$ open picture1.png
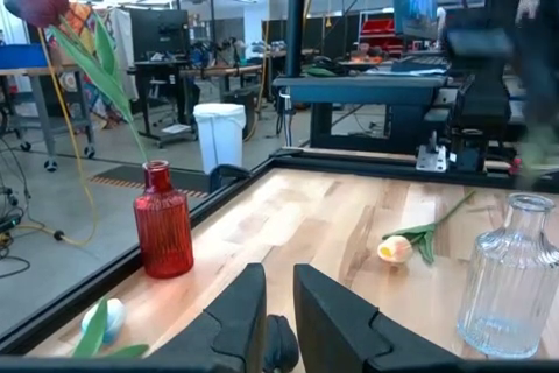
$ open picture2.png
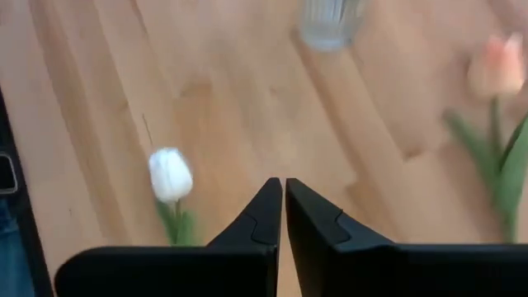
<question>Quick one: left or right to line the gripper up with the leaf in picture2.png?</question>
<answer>Right</answer>
